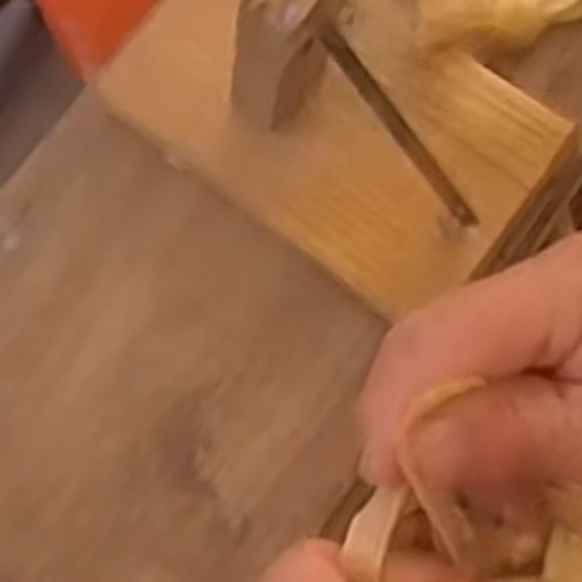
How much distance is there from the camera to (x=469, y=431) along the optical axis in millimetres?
300

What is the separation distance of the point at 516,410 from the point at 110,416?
166 millimetres

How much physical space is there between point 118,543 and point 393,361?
0.488 ft

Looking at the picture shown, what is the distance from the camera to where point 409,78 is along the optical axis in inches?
16.62

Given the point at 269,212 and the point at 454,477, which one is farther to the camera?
the point at 269,212

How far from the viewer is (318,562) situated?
306 millimetres

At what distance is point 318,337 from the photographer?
0.422 meters

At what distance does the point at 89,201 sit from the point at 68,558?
0.120 metres

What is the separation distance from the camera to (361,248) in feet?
1.350

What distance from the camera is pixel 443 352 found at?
30.0cm

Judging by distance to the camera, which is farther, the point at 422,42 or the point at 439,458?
the point at 422,42

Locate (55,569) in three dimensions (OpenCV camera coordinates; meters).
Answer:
(-0.075, 0.089, 0.409)

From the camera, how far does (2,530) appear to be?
0.412 metres

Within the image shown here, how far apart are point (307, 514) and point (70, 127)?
15.7 centimetres

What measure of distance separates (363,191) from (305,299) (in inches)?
1.65

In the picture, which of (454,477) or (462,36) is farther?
(462,36)

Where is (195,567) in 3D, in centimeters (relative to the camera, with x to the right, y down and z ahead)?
(-3.0, 8.8, 40.6)

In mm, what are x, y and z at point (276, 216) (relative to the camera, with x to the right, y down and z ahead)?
(-5, -25, 414)

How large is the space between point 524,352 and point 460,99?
5.83 inches

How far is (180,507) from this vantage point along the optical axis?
0.413m

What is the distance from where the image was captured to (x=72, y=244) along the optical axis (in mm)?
433
